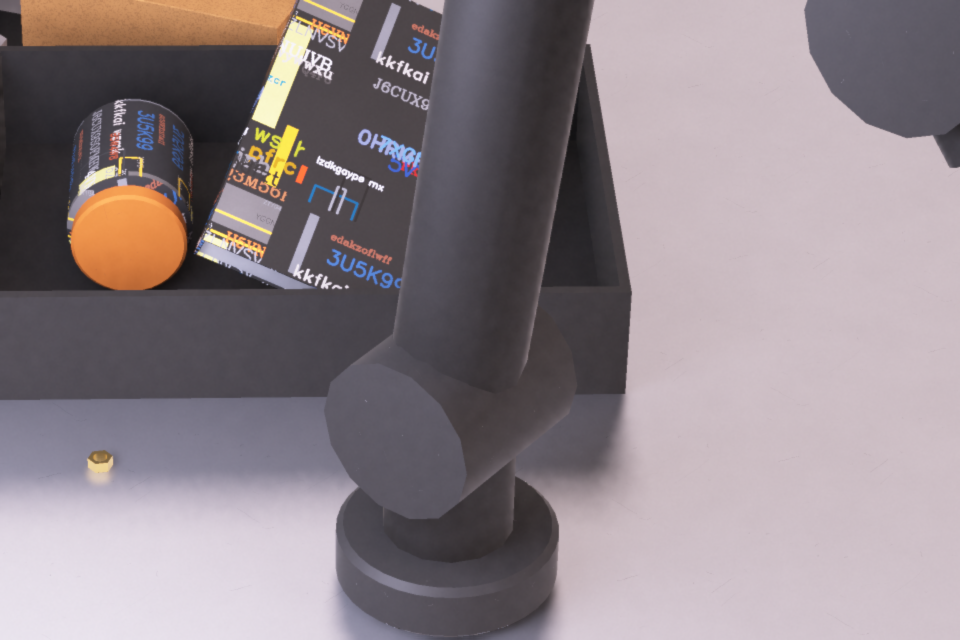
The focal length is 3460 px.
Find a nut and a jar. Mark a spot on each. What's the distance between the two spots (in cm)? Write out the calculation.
Nut: at (100, 461), depth ≈ 203.8 cm
Jar: at (131, 195), depth ≈ 214.7 cm
Difference across the image ≈ 16.1 cm
Depth difference = 214.7 - 203.8 = 10.9 cm
Straight-line distance = √(difference across the image² + depth difference²) = √(16.1² + 10.9²) = 19.4 cm
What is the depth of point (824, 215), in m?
2.30
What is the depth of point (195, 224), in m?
2.26
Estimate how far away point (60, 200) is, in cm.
228.0
